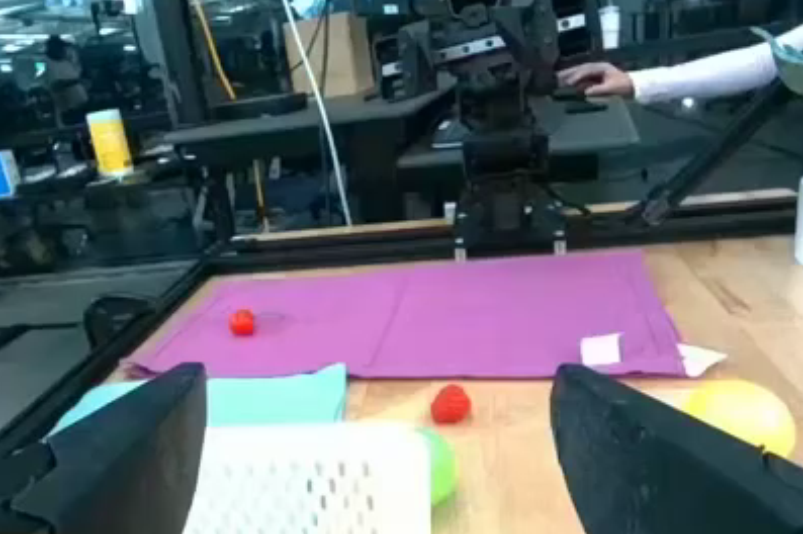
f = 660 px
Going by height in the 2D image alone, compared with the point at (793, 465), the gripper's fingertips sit higher.
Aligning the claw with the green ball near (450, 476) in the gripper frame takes 5.8 cm to the right and 16.6 cm down.
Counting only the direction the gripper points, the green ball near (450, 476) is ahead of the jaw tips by 20.1 cm.
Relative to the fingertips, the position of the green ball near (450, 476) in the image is lower.
